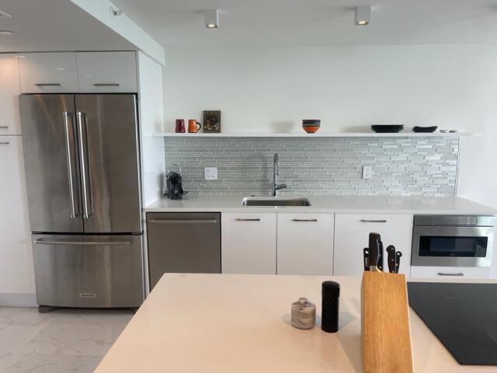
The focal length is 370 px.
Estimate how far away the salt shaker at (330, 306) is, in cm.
115.0
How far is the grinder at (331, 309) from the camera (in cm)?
115.0
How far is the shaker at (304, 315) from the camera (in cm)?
116.5
